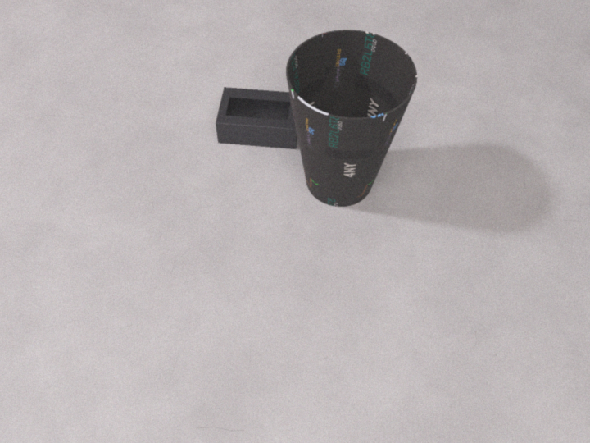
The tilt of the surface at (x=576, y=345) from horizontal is 0°.
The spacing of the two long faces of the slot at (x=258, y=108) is 0.022 m.
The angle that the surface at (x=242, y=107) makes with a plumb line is 0°.
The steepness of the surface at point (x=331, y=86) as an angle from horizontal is 82°.
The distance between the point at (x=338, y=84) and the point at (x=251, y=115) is 0.101 m.
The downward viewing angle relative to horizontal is 55°.
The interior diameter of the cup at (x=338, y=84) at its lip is 0.084 m.
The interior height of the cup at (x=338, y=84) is 0.112 m.
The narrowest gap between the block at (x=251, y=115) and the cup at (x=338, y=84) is 0.017 m.
